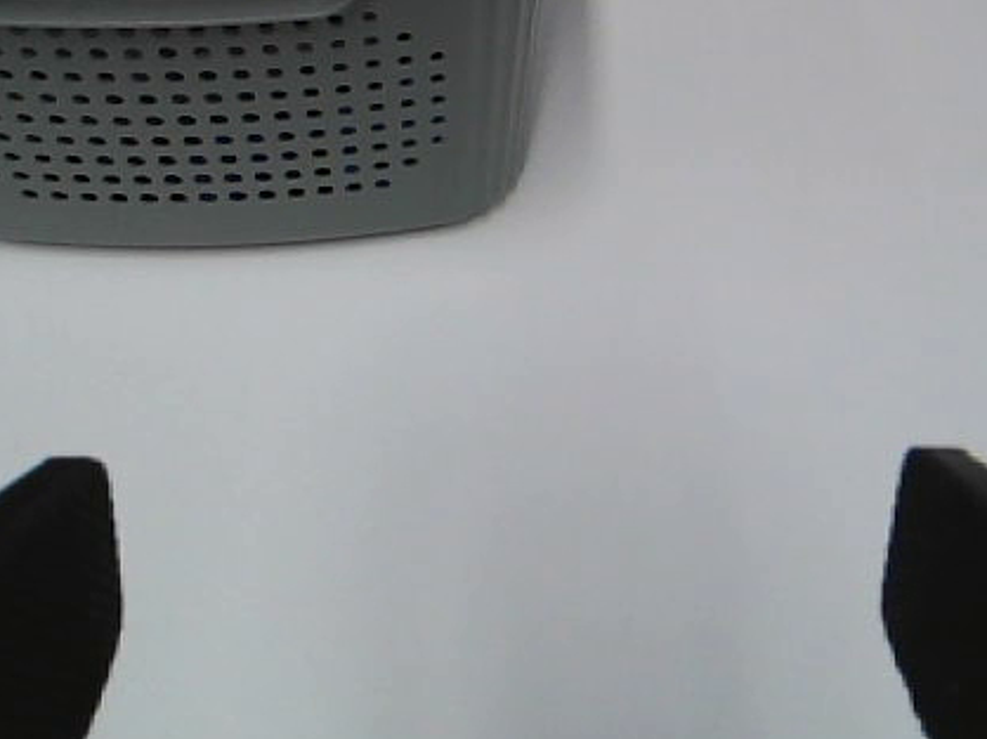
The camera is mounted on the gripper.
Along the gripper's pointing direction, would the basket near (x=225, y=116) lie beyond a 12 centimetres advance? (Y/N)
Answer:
Y
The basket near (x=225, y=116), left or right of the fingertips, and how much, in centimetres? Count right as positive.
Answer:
-8.6
